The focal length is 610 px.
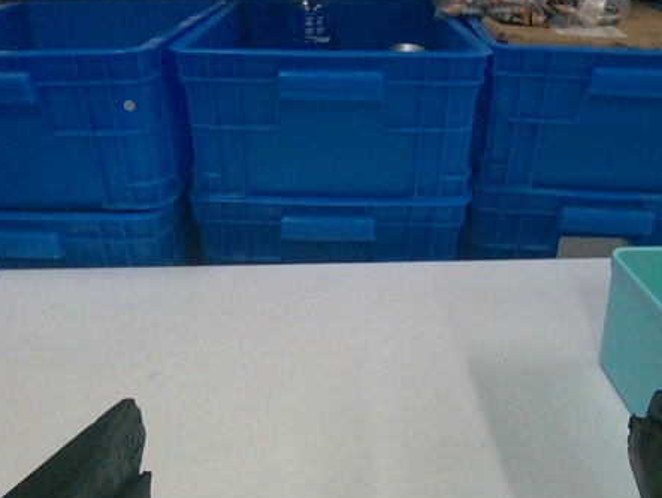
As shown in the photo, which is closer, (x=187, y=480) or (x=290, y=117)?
(x=187, y=480)

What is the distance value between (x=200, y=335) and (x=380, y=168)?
25.6cm

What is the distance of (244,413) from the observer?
44.3cm

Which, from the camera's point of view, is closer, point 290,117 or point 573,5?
point 290,117

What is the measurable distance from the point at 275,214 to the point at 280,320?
15.8 centimetres

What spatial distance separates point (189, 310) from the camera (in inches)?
22.07

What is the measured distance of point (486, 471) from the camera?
390 millimetres

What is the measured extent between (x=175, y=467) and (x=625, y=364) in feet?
1.08

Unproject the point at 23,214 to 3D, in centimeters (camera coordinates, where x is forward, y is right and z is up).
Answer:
(61.9, -31.2, 3.5)

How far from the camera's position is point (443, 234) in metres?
0.68

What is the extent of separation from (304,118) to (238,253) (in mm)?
177

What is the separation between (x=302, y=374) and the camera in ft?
1.58

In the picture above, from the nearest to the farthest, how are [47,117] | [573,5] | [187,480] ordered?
[187,480]
[47,117]
[573,5]

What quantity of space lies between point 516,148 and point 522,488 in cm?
39.9

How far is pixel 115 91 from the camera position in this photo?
0.56 meters

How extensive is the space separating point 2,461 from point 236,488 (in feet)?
0.54

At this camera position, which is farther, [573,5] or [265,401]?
[573,5]

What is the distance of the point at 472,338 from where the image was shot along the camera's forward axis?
0.52 metres

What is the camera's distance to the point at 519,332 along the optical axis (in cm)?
52.5

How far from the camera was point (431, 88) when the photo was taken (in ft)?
1.96

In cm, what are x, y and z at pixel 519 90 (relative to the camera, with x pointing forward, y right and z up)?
(63.6, 19.8, 16.6)

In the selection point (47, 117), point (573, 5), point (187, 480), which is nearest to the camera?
point (187, 480)

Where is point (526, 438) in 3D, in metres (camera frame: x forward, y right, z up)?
(0.416, 0.137, -0.133)
